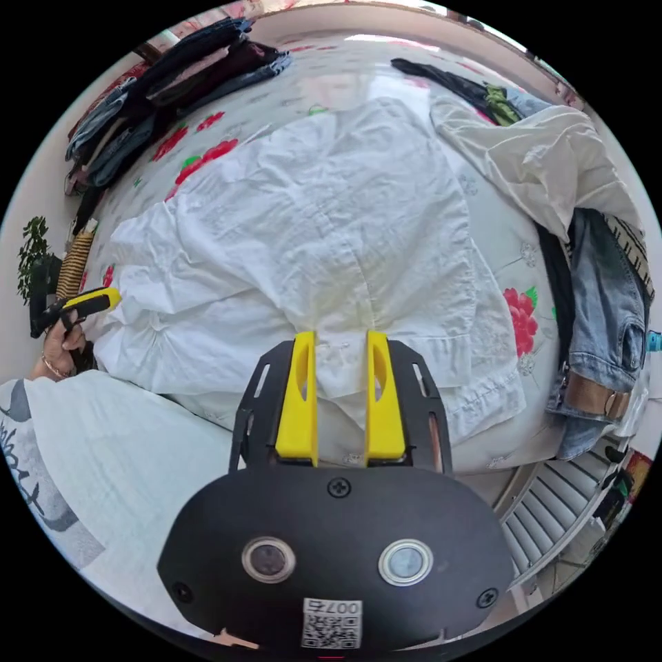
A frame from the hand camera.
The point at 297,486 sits 4 cm from the camera.
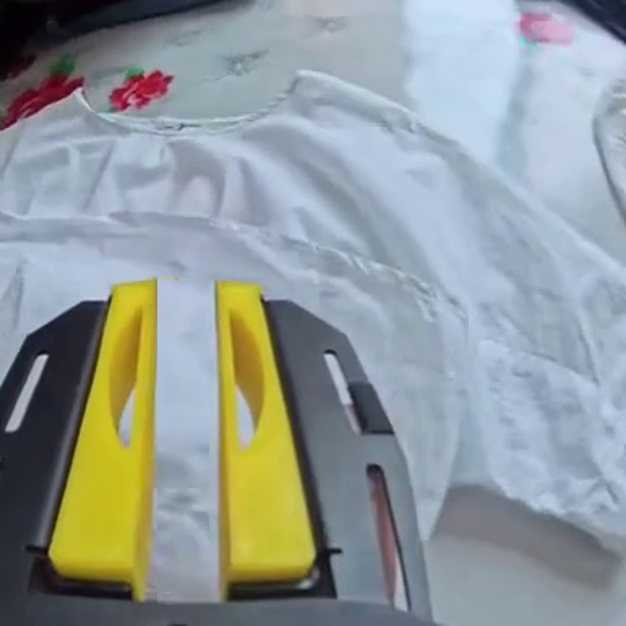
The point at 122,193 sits 37 cm from the camera.
